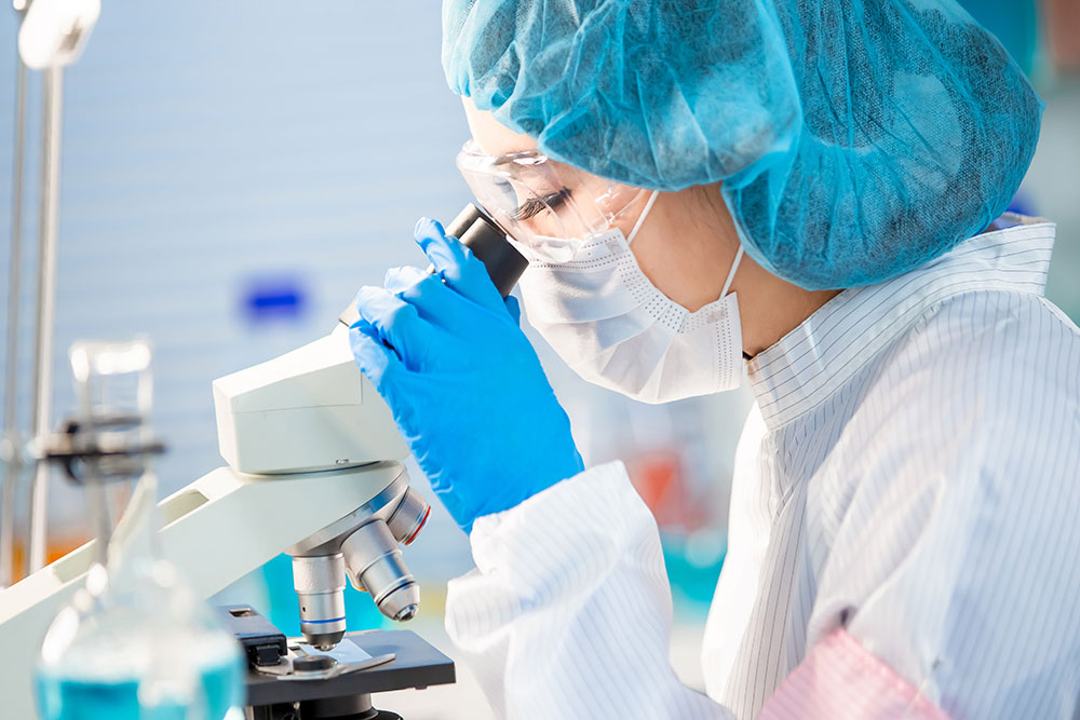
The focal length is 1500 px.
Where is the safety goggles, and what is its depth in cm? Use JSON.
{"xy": [543, 199], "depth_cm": 80.6}
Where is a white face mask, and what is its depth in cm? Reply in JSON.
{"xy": [633, 324], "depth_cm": 83.0}
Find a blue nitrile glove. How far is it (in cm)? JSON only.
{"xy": [462, 382], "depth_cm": 79.2}
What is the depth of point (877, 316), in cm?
79.3
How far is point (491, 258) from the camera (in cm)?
82.1
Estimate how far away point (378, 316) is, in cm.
78.5
